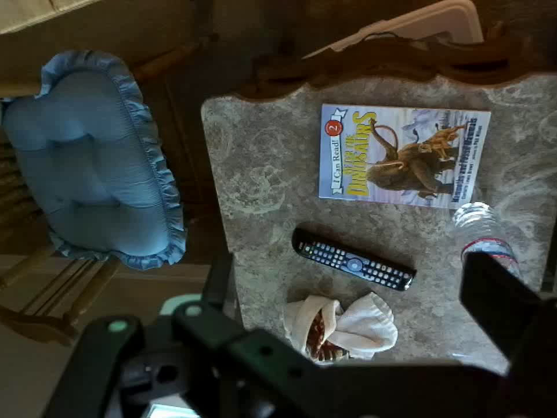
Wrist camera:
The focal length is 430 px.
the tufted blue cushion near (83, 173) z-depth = 93 cm
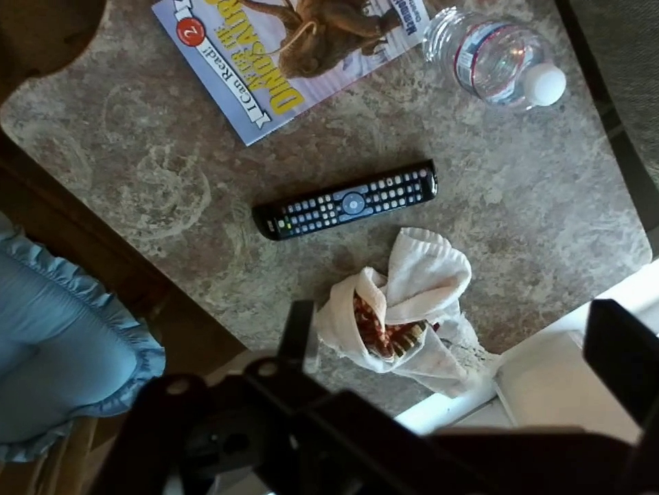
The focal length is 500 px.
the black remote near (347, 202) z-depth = 56 cm
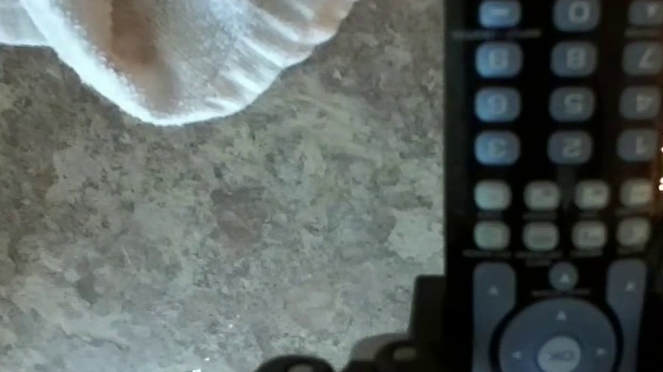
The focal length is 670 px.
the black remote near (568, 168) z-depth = 13 cm
